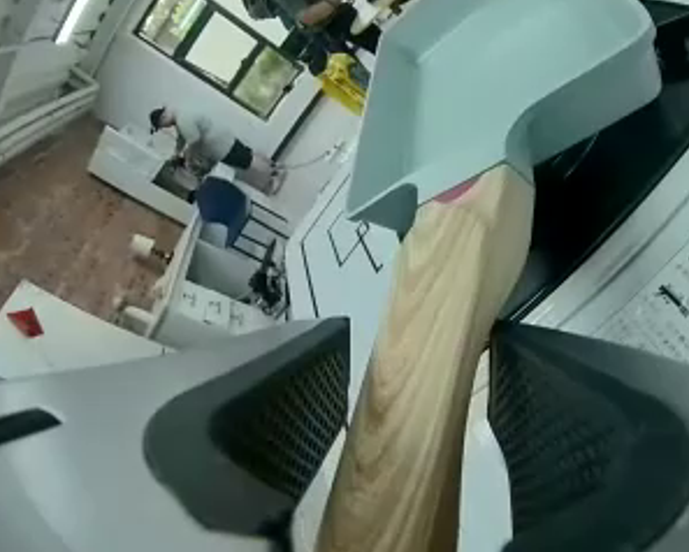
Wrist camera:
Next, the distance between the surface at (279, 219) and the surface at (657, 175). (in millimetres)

Around 3396 mm, point to point.

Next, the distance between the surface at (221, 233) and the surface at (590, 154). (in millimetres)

Around 3568 mm, point to point.

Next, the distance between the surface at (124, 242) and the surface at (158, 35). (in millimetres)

Around 2762 mm, point to point.

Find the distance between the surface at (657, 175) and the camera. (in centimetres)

Looks like 10.1 cm.

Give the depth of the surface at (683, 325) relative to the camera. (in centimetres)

Its depth is about 8.8 cm.

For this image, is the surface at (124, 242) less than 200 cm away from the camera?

no

